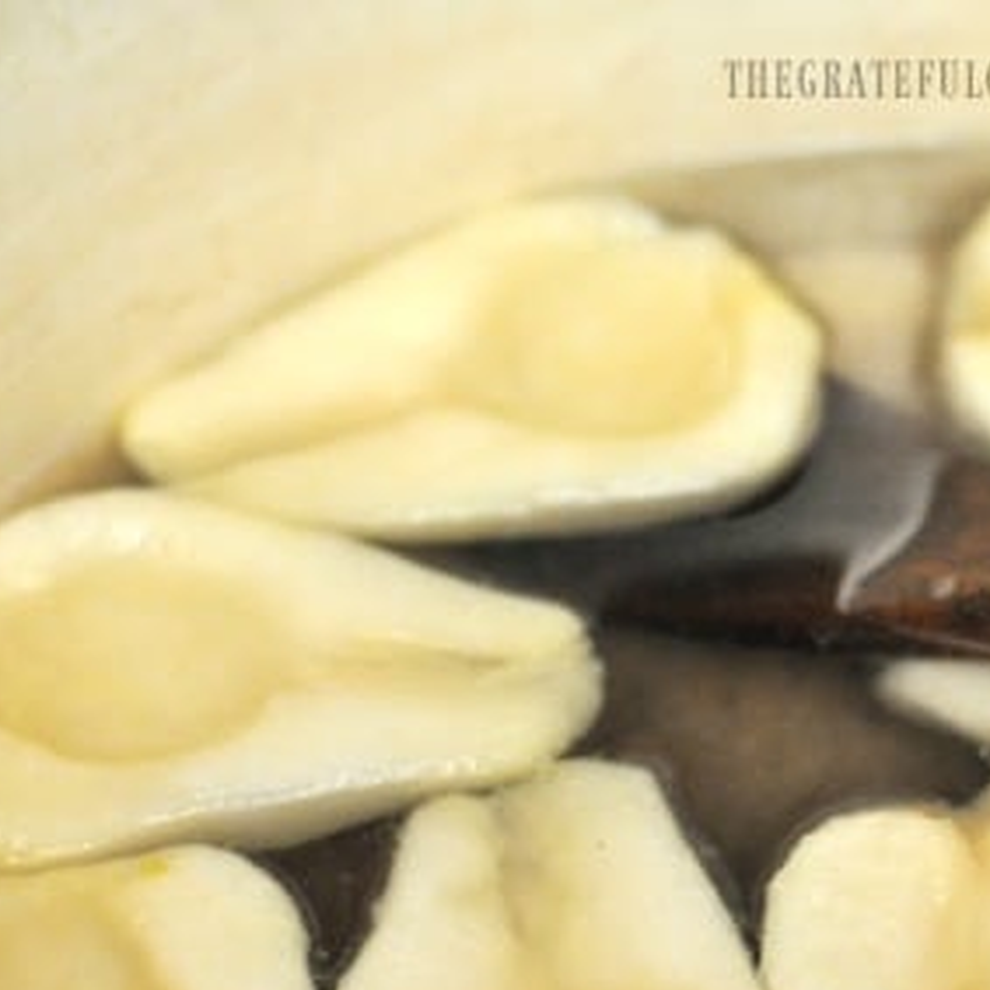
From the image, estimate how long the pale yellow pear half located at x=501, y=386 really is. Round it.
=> 8 cm
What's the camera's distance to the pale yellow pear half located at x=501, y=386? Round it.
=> 49 cm
